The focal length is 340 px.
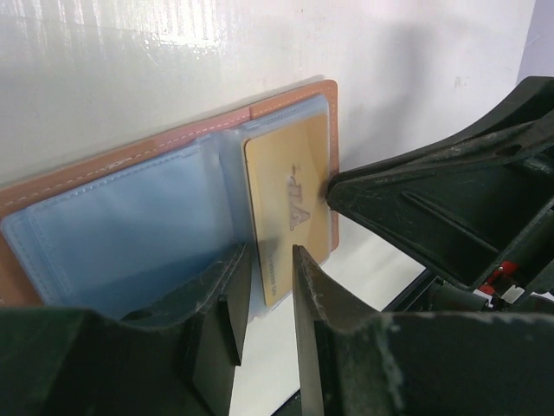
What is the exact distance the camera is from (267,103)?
145 millimetres

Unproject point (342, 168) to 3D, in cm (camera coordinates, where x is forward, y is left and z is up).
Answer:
(20.5, -3.7, 2.6)

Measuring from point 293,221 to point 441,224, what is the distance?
0.229 feet

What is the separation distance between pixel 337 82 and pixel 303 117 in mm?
39

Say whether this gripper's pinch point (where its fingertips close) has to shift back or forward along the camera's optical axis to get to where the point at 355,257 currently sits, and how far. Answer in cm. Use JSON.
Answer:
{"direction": "forward", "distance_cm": 10.1}

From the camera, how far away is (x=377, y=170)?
0.175 meters

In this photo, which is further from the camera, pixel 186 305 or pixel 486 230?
pixel 486 230

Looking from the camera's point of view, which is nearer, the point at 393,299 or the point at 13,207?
the point at 13,207

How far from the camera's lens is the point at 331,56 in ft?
0.561

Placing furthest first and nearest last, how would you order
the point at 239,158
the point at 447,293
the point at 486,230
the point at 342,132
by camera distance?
the point at 447,293 → the point at 342,132 → the point at 486,230 → the point at 239,158

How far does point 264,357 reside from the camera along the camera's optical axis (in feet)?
0.640

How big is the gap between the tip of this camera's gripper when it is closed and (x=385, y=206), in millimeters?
60

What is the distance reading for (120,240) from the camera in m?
0.110

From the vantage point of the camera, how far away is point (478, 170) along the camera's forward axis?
0.146 metres

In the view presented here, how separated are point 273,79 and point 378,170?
7.1 cm

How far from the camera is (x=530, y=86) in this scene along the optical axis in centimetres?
17.0

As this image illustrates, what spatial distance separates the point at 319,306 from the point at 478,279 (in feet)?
0.376

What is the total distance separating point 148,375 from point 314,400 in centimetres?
3.8

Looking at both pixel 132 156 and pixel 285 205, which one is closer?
pixel 132 156

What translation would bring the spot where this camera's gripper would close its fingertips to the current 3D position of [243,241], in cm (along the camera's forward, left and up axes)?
(0.1, 1.2, 0.3)

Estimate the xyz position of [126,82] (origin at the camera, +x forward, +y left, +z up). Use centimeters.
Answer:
(10.2, 4.7, 3.9)

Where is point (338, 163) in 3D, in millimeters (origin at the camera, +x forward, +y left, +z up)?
(197, -33, 28)

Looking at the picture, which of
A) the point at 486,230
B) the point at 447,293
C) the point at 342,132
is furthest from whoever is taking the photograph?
the point at 447,293

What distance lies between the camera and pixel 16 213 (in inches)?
3.48

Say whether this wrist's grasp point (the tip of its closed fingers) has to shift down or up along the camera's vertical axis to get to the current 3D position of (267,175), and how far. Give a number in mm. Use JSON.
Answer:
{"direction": "up", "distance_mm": 31}

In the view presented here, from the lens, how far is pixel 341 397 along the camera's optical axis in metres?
0.045
